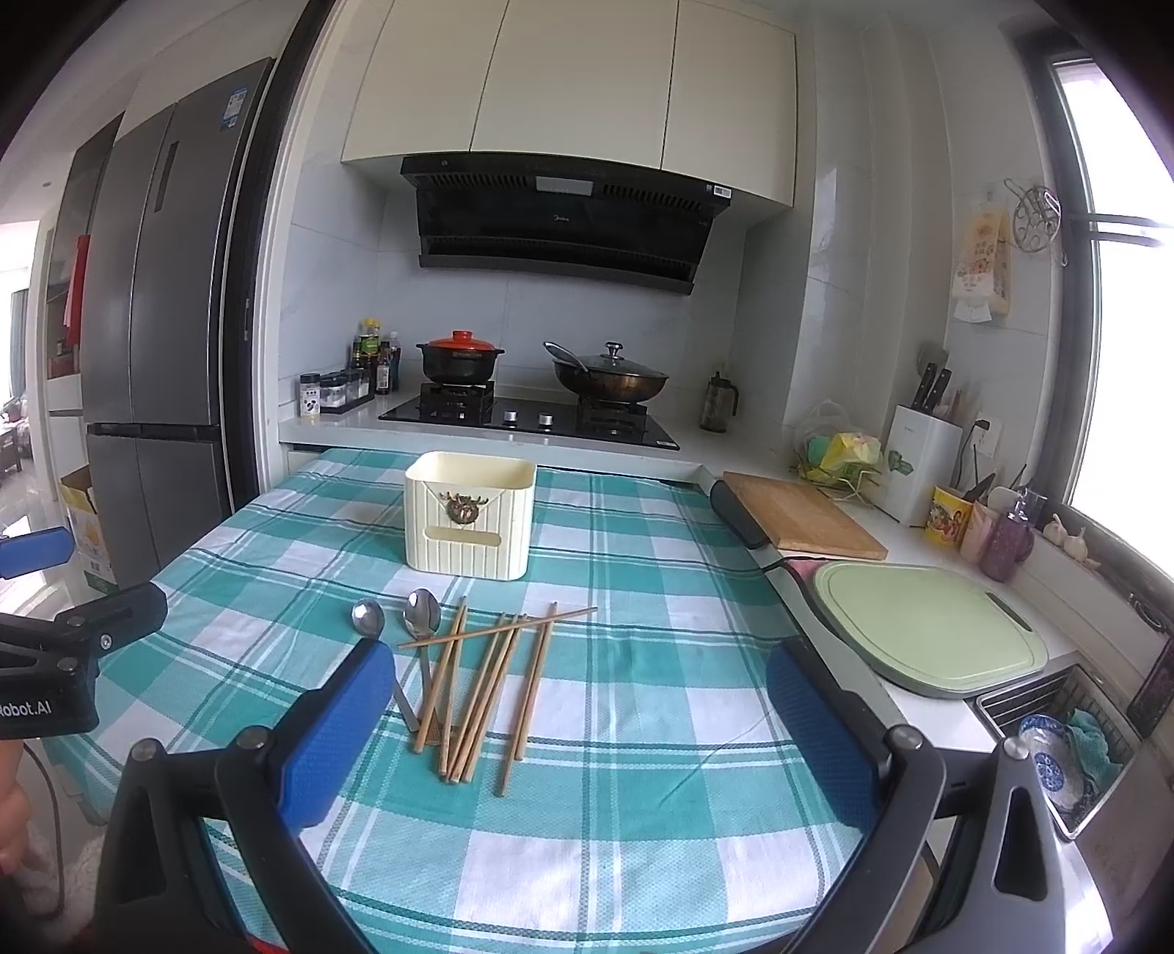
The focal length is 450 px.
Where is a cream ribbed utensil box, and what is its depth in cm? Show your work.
Pixel: (467, 505)
Opposite edges: (404, 509), (531, 521)
Span in pixels = √((531 - 404)² + (521 - 509)²) = 128 px
Real span ≈ 15.9 cm
Distance from the camera = focal length × real span / span in pixels = 450 × 15.9 / 128 = 55.9 cm
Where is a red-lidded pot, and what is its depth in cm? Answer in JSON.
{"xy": [458, 359], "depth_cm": 112.6}
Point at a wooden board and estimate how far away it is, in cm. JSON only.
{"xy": [792, 514], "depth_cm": 69.9}
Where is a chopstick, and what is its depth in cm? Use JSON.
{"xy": [503, 627], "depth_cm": 46.9}
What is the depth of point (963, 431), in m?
0.714
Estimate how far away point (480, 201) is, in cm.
108.2
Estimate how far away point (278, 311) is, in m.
0.814
